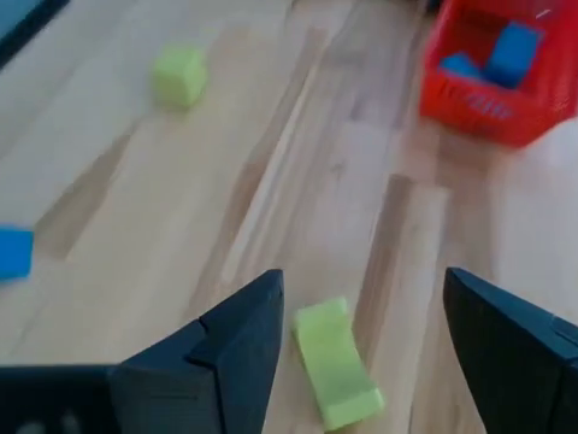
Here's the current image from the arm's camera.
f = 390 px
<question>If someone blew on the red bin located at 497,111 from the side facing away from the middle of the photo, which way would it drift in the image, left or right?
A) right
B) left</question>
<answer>B) left</answer>
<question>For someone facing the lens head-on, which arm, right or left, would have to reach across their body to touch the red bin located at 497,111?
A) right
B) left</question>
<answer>A) right</answer>
